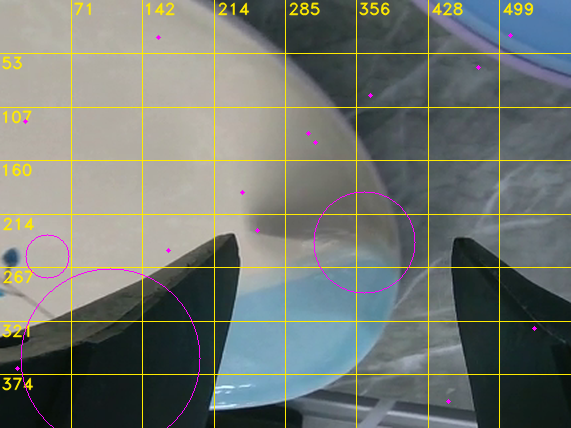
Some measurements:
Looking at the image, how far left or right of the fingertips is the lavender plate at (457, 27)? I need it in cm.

Right: 2.8cm.

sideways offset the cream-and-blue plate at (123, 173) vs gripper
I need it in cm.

Left: 6.3cm.

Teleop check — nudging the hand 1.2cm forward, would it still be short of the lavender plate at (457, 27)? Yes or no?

Yes.

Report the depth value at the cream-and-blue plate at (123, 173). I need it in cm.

15.0cm.

